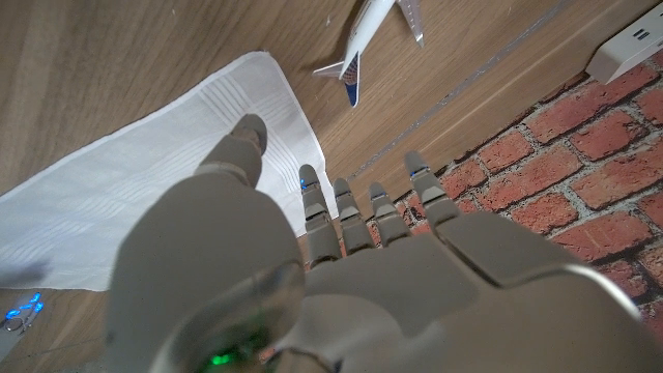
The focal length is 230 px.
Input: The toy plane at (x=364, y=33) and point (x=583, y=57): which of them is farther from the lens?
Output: point (x=583, y=57)
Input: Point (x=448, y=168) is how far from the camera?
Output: 56.5 cm
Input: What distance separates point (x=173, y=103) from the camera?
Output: 17.9 cm
